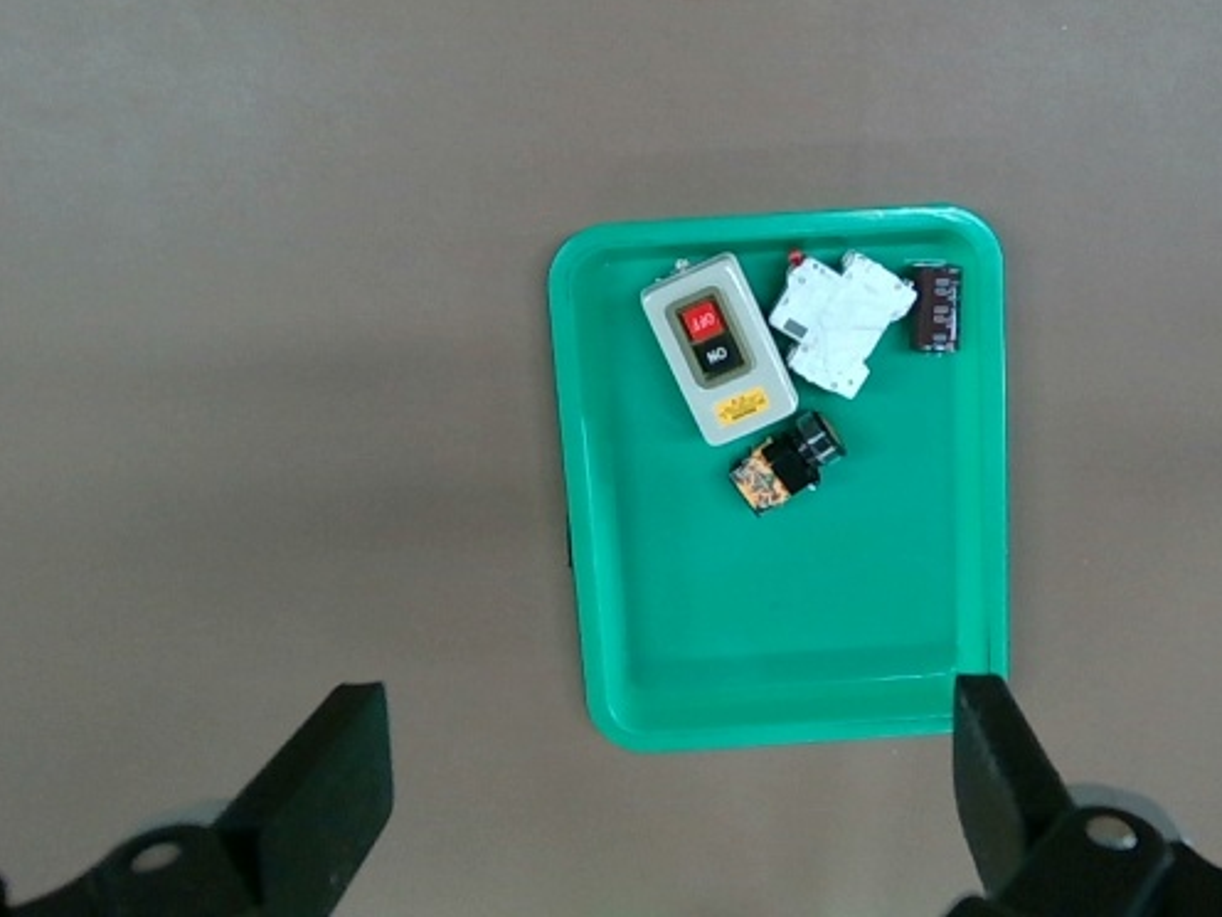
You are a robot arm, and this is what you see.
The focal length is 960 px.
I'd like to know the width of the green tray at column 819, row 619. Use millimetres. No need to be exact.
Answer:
265 mm.
